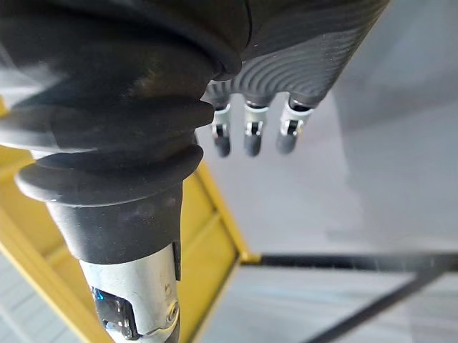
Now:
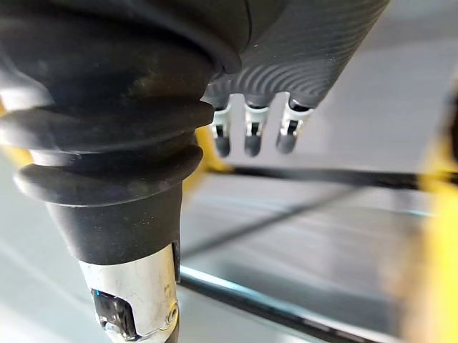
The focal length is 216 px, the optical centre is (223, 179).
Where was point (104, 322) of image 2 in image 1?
on the gripper
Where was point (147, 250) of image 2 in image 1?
on the gripper
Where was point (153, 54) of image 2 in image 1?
on the gripper
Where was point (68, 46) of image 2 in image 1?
on the gripper
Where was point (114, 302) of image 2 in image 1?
on the gripper
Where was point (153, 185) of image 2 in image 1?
on the gripper
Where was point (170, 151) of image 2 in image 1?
on the gripper
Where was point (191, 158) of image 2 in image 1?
on the gripper
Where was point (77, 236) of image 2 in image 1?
on the gripper
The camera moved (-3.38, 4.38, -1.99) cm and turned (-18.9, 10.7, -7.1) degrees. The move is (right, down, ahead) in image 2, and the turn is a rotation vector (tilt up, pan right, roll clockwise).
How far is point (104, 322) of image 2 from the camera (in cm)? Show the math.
Match in image 1: it moves with the camera, so can't triangulate
Depth by eye: about 8.3 cm
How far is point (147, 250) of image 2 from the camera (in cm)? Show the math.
Match in image 1: it moves with the camera, so can't triangulate
Depth by eye: about 7.6 cm
